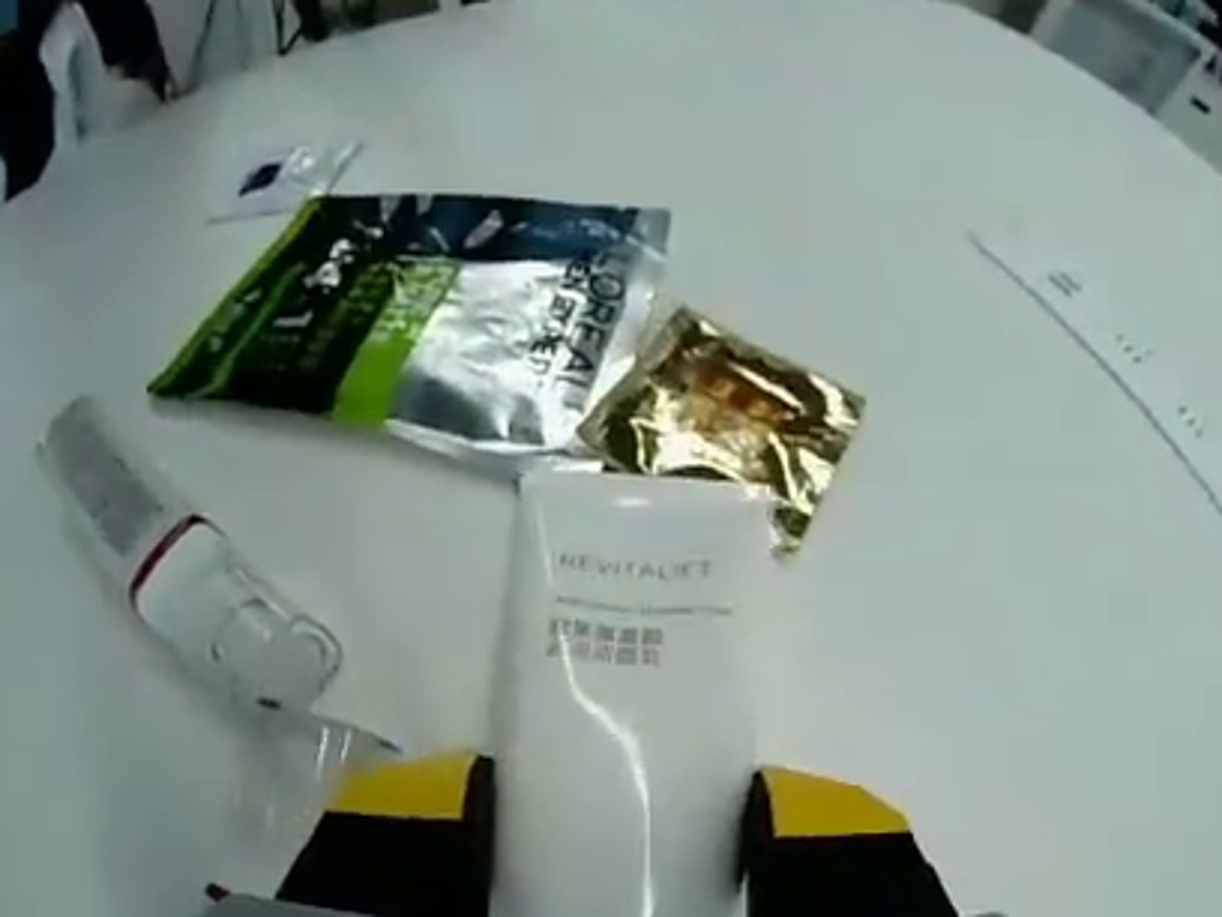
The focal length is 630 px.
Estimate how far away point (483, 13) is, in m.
0.409
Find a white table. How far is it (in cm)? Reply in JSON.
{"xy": [1058, 720], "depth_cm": 12.7}
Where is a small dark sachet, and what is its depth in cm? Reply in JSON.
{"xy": [286, 181], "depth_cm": 25.3}
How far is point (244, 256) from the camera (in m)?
0.222
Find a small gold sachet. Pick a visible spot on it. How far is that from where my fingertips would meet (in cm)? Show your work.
Where the fingertips would meet: at (665, 734), depth ≈ 12.8 cm
Small gold sachet: at (723, 415), depth ≈ 17.3 cm
Forward = object depth - fingertip depth = 17.3 - 12.8 = 4.5 cm
Right of the fingertips ≈ 1.9 cm
Down from the fingertips ≈ -7.2 cm
Straight-line distance = √(forward² + right² + down²) = √(4.5² + 1.9² + (-7.2)²) = 8.7 cm
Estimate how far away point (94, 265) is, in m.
0.231
